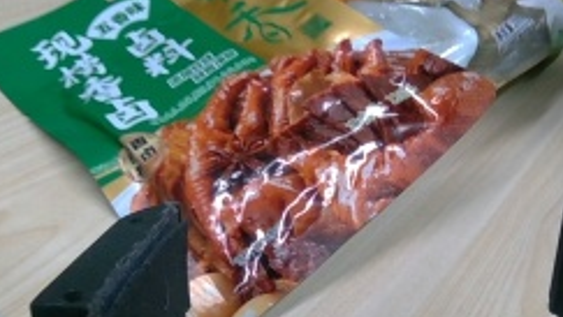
### Is the spot at (156, 295) less than 10 centimeters away from where the picture was taken?
yes

### Distance from camera: which is greater, the spot at (388, 96) or the spot at (218, 271)?
That's the spot at (388, 96).

### what is distance between the spot at (388, 96) and the spot at (251, 177)
Approximately 7.4 centimeters.

### For this image, determine the depth of the spot at (371, 232).
Roughly 22.0 centimeters from the viewpoint.

### From where this photo was taken, how far away is the spot at (304, 209)?
Maybe 20.2 centimeters.

### Does the camera see the spot at (392, 35) at a greater distance than the spot at (251, 177)?
yes

